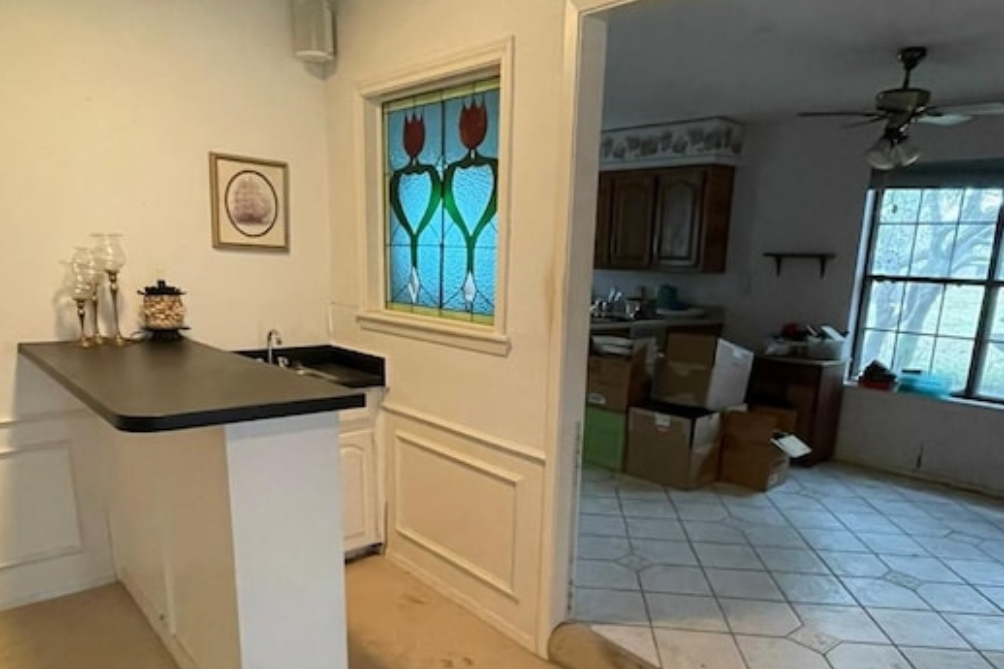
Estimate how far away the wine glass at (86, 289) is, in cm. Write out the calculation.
Edge pixels: (83, 248), (83, 343)
Real size ≈ 35.9 cm
Apparent size = 343 - 248 = 95 px
Focal length ≈ 710 px
Distance from the camera = focal length * real size / apparent size = 710 * 35.9 / 95 = 268.3 cm
